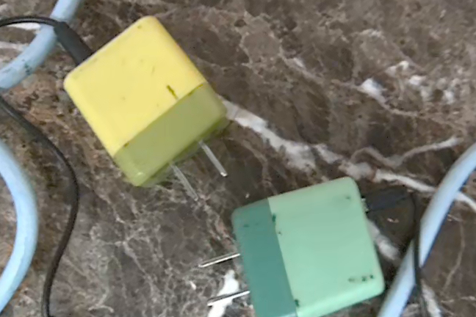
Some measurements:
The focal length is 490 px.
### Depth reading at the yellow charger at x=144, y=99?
0.175 metres

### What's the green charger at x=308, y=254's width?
0.046 metres

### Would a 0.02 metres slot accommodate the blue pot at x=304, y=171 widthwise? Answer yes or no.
Blue pot not found

